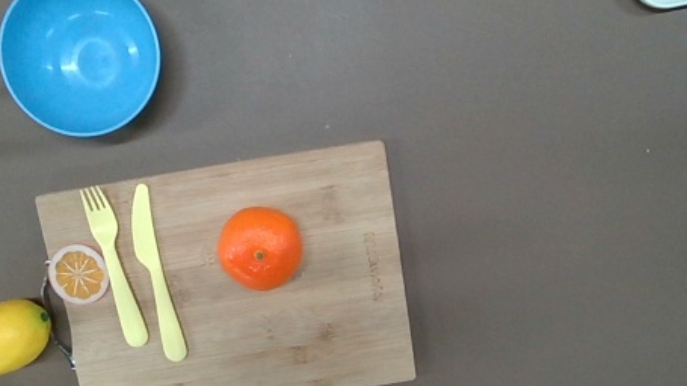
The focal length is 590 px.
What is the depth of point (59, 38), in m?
0.514
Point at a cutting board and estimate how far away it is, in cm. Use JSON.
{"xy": [323, 333], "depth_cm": 56.8}
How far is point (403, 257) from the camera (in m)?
0.568
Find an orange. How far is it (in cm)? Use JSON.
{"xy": [260, 243], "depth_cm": 49.7}
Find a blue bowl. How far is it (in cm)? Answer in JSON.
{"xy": [79, 49], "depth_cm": 52.2}
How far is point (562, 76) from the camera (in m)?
0.544
